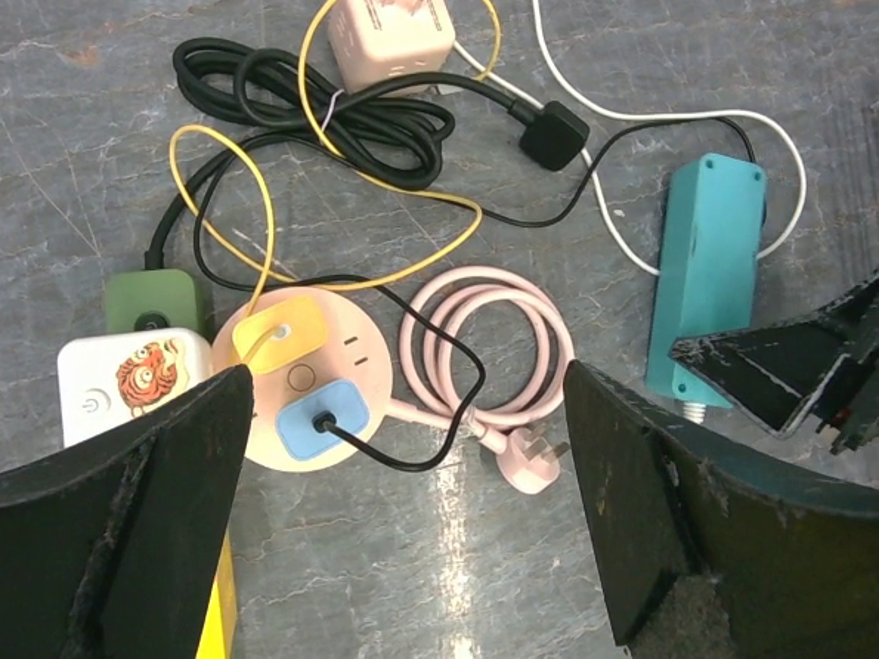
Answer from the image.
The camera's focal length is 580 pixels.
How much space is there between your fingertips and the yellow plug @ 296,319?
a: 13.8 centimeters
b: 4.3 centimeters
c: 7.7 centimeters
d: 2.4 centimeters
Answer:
a
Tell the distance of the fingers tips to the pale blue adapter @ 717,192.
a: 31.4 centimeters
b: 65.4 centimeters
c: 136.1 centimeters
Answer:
a
